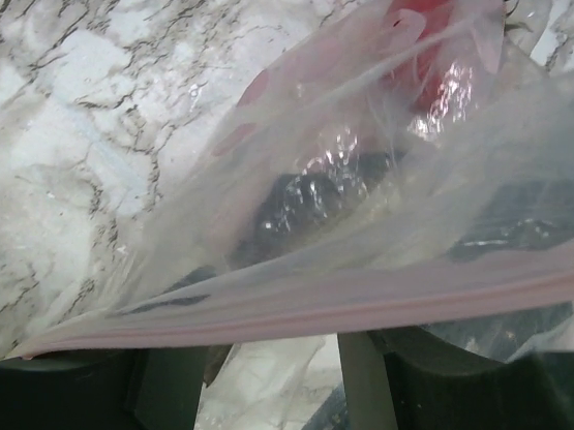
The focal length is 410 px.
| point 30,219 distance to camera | 0.211 metres |
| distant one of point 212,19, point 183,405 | point 212,19 |
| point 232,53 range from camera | 0.252 metres |
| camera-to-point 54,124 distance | 0.214 metres |
